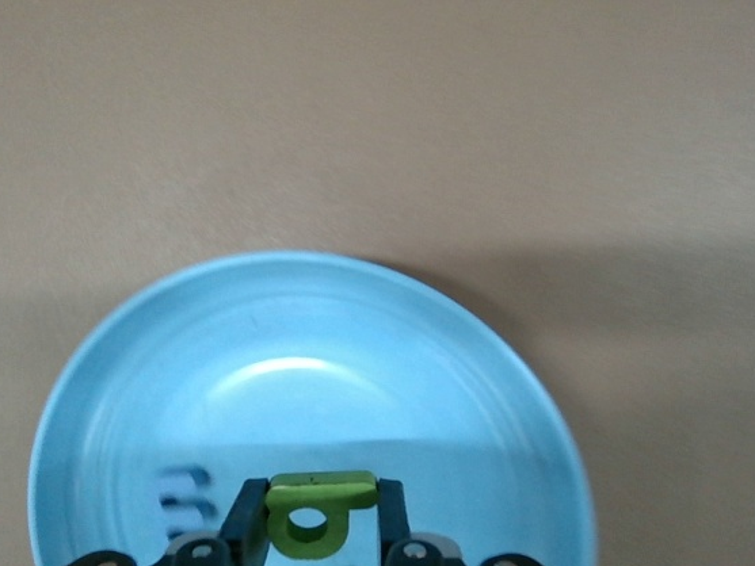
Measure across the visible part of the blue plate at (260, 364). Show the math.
Physical size ≈ 17.7 cm
Edge pixels: (45, 410), (565, 426)
Size in the image = √((565 - 45)² + (426 - 410)²) = 520 px
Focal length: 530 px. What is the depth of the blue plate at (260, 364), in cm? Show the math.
Distance = focal length · physical size / size in the image = 530 · 17.7 / 520 = 18.0 cm
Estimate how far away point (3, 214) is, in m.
0.21
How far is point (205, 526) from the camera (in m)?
0.21
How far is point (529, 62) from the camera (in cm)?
17.7
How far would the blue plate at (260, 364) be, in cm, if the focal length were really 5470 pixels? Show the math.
Distance = focal length · physical size / size in the image = 5470 · 17.7 / 520 = 186.2 cm
